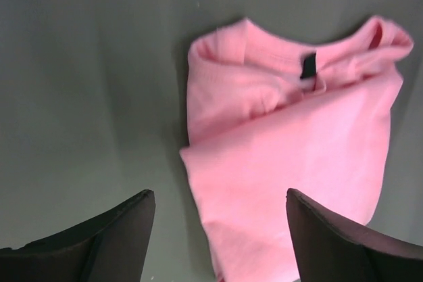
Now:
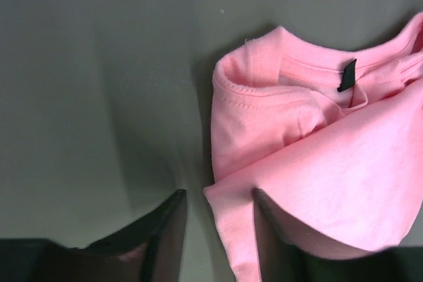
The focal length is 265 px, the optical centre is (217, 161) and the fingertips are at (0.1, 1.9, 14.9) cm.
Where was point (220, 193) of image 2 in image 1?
[193, 155]
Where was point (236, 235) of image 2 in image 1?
[207, 193]
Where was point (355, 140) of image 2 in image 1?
[313, 121]
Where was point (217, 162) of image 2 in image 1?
[191, 127]
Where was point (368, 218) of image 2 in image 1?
[327, 194]
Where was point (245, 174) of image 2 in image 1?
[214, 141]
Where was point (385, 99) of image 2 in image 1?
[342, 88]
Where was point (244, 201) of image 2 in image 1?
[214, 164]
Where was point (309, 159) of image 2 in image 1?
[270, 133]
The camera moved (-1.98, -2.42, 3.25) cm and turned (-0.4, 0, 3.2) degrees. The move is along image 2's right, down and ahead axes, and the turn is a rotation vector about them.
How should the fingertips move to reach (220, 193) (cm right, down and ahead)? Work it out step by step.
In image 1: (193, 155)
Lens distortion: small
With the camera's turn undone = (193, 155) rotated by (0.4, 0, -3.2) degrees = (193, 154)
Parallax in y = 154 - 193 = -39 px
Pixels from centre = 154 - 161 = -7 px
Depth = (focal length × move down - pixels from centre × move ahead) / parallax = (265 × (-2.42) - (-7) × 3.25) / (-39) = (-641.3 - (-22.75)) / (-39) = -618.55 / (-39) = 15.9 cm
Right of the camera = (x - centre x) × depth / focal length = (220 - 217) × 15.9 / 265 = 0.2 cm
Down from the camera = (y - centre y) × depth / focal length = (193 - 161) × 15.9 / 265 = 1.9 cm
Offset = (right, down, depth) - fingertips = (0.2, 1.9, 15.9) - (0.1, 1.9, 14.9) = (0.1, 0.0, 1.0) cm
Between the fingers? maybe
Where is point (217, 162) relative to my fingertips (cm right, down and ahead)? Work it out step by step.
In image 1: (191, 127)
Lens distortion: small
With the camera's turn undone = (191, 127) rotated by (0.4, 0, -3.2) degrees = (189, 127)
Parallax in y = 127 - 162 = -35 px
Pixels from centre = 127 - 161 = -34 px
Depth = (focal length × move down - pixels from centre × move ahead) / parallax = (265 × (-2.42) - (-34) × 3.25) / (-35) = (-641.3 - (-110.5)) / (-35) = -530.8 / (-35) = 15.2 cm
Right of the camera = (x - centre x) × depth / focal length = (217 - 217) × 15.2 / 265 = 0.0 cm
Down from the camera = (y - centre y) × depth / focal length = (162 - 161) × 15.2 / 265 = 0.1 cm
Offset = (right, down, depth) - fingertips = (0.0, 0.1, 15.2) - (0.1, 1.9, 14.9) = (-0.1, -1.8, 0.3) cm
Between the fingers? no
